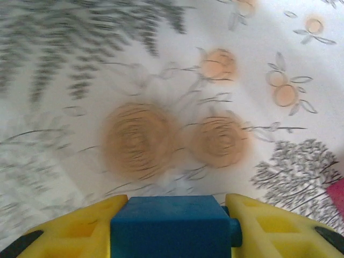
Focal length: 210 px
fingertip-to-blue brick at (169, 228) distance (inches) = 1.1
